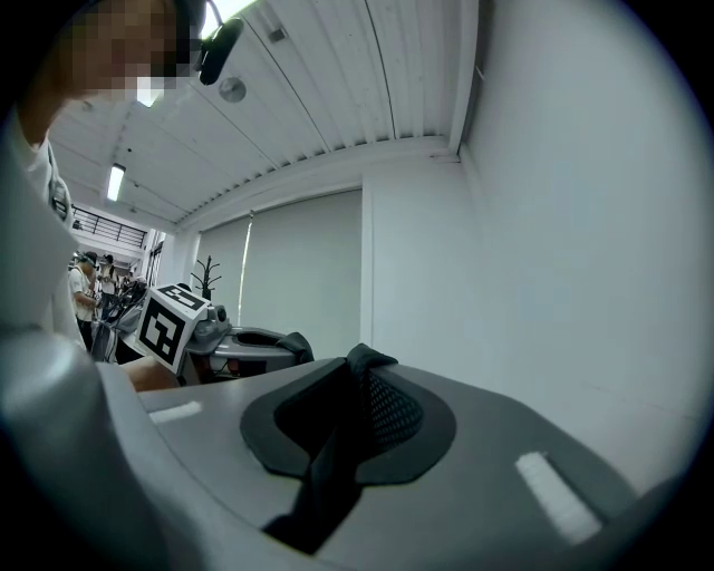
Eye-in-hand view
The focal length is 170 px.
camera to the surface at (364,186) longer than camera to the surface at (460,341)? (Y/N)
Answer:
Y.
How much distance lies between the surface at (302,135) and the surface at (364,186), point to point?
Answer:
91 cm.
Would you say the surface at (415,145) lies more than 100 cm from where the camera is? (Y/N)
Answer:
Y.
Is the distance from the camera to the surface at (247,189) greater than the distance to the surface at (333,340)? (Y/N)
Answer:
Y.
